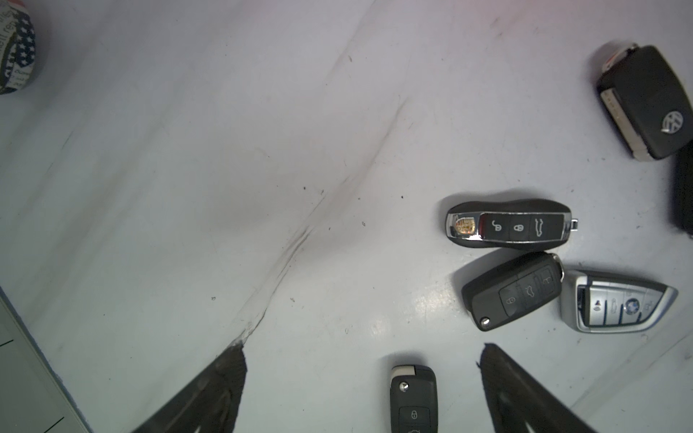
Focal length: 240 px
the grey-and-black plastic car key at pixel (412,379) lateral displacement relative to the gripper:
0.04 metres to the right
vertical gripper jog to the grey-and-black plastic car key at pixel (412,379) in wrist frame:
0.08 metres down
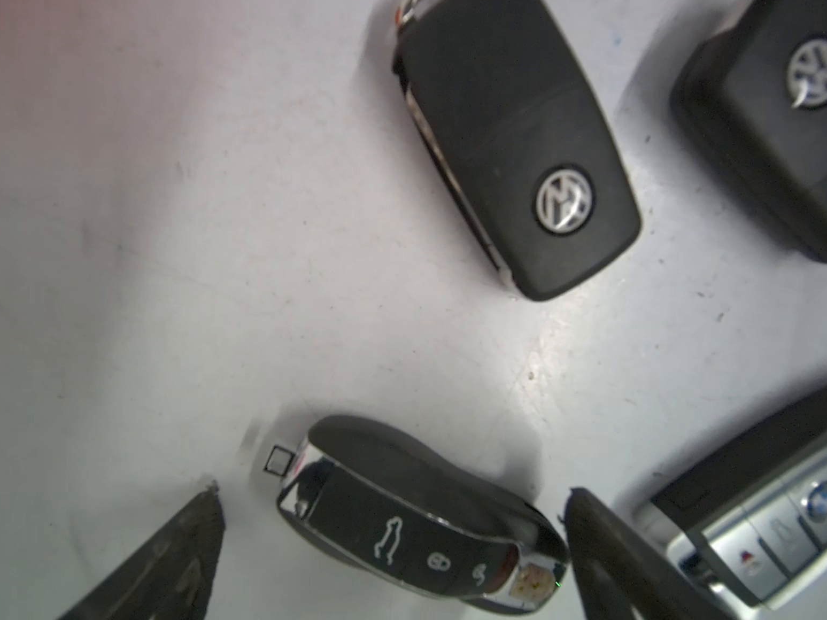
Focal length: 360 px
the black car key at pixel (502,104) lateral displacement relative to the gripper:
0.02 metres to the right
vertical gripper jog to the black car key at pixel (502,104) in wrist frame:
0.09 metres up
